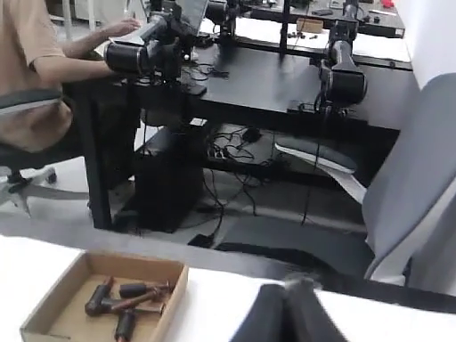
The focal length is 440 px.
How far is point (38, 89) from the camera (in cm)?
141.9
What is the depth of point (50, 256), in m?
0.677
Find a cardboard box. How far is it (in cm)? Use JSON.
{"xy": [58, 329], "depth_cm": 55.7}
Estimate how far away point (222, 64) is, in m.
1.675
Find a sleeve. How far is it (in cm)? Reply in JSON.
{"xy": [34, 28], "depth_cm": 129.5}
